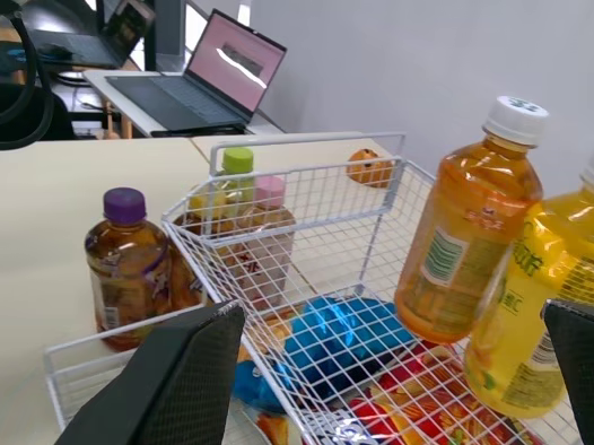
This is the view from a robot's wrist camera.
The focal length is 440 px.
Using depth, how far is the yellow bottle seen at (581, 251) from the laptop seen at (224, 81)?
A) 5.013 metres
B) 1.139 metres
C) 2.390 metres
B)
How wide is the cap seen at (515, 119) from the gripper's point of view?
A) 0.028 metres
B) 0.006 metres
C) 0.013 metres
A)
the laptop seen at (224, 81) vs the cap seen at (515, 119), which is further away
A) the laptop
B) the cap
A)
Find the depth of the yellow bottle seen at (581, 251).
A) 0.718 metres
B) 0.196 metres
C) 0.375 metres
B)
